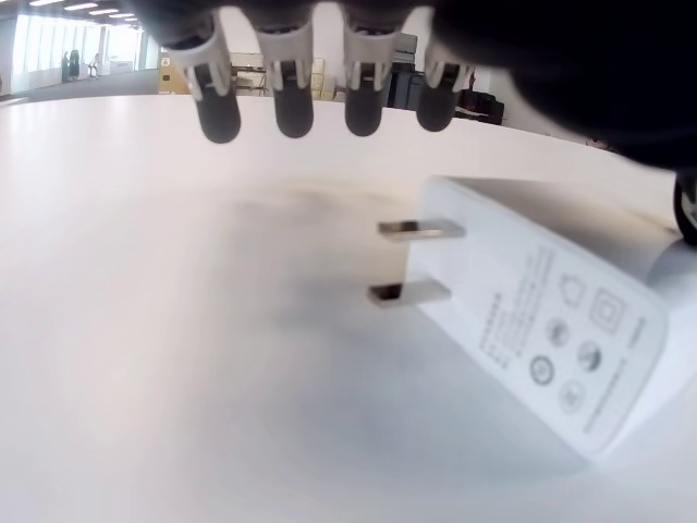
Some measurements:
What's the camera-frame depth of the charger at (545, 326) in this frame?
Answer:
It's roughly 79mm from the lens.
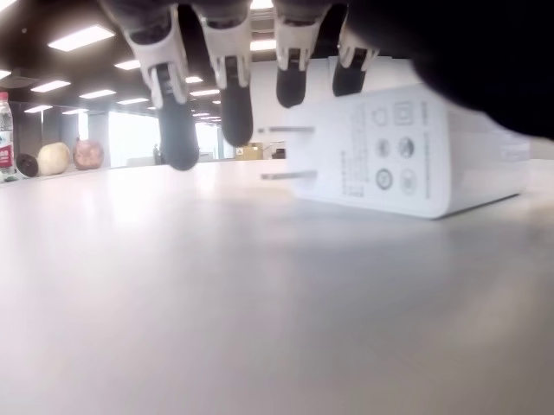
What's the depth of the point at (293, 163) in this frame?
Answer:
It's roughly 109mm from the lens.
